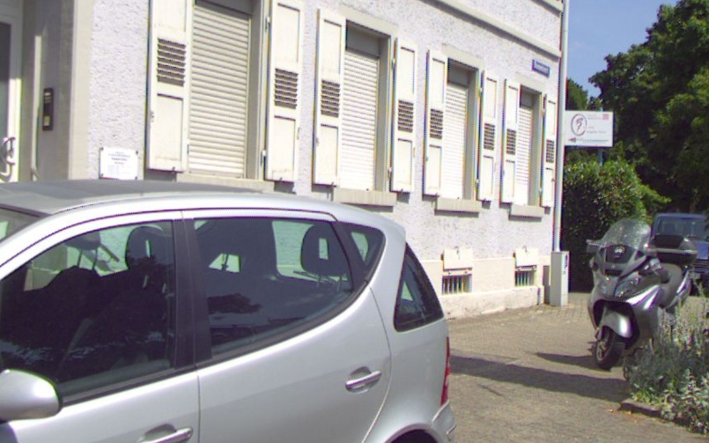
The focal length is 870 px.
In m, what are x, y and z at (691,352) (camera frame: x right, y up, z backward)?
(2.84, -1.07, -7.79)

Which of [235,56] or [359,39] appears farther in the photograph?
[359,39]

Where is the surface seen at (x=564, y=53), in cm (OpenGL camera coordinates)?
(366, 286, -1598)

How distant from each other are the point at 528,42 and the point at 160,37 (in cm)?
848

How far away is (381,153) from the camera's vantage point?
1109 cm

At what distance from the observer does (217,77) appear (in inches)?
338

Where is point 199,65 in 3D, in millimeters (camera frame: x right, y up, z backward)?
(-1510, 1454, -8339)

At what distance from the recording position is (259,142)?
8974 millimetres

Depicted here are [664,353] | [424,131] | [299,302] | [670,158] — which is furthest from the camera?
[670,158]

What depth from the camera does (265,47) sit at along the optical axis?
8.94m

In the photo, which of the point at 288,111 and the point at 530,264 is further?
the point at 530,264

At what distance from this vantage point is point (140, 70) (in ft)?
24.6

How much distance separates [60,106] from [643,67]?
63022mm

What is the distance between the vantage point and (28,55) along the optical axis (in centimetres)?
714

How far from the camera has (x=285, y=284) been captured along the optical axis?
403 centimetres

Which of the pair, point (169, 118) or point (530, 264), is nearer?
point (169, 118)

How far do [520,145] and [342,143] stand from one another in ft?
18.8

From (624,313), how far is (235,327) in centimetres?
590

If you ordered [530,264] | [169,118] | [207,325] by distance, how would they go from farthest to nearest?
1. [530,264]
2. [169,118]
3. [207,325]

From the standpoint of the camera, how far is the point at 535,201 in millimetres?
15414

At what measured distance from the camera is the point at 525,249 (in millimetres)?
14777

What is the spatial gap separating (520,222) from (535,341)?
170 inches

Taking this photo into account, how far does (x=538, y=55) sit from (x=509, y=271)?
11.7 feet
